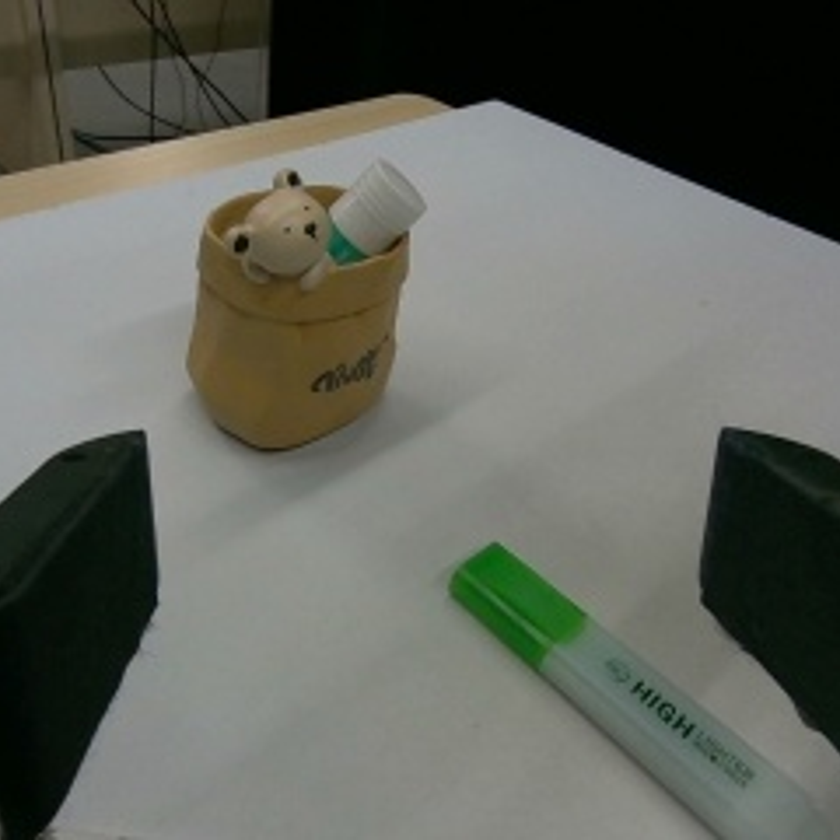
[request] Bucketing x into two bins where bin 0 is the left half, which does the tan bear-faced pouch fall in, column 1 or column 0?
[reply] Column 0
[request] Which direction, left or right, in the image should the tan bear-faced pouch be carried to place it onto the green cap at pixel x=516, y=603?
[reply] Right
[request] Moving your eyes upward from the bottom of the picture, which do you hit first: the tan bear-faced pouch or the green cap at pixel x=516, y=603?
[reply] The green cap
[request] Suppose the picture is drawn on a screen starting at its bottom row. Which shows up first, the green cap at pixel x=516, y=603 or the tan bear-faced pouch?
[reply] The green cap
